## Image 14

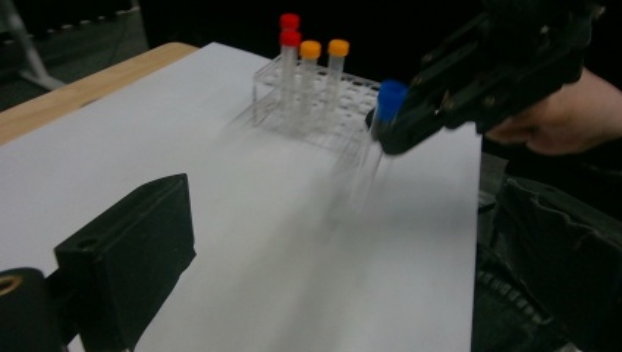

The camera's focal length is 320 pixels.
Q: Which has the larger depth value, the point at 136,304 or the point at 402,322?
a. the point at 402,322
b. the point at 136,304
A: a. the point at 402,322
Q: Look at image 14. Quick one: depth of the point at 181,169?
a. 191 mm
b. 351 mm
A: b. 351 mm
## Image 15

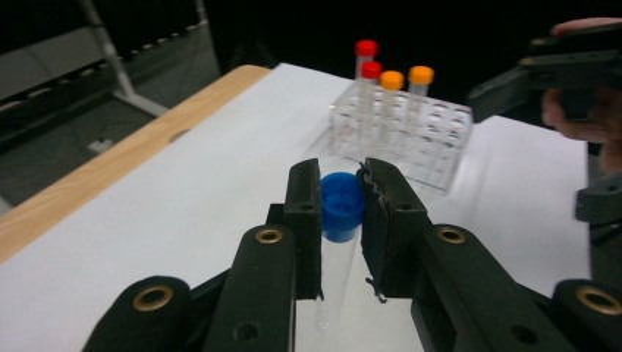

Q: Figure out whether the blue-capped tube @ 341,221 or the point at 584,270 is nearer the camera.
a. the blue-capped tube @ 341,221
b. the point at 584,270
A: a. the blue-capped tube @ 341,221
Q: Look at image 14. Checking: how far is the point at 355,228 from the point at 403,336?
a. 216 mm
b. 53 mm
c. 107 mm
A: c. 107 mm
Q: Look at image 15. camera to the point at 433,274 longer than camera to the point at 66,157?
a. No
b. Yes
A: a. No
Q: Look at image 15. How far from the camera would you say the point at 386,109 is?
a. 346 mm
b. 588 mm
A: a. 346 mm
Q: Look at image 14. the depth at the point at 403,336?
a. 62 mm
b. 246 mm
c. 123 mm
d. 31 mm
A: b. 246 mm
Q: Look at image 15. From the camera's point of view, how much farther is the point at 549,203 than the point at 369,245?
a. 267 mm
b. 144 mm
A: a. 267 mm
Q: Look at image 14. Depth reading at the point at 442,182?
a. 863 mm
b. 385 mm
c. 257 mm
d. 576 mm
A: b. 385 mm
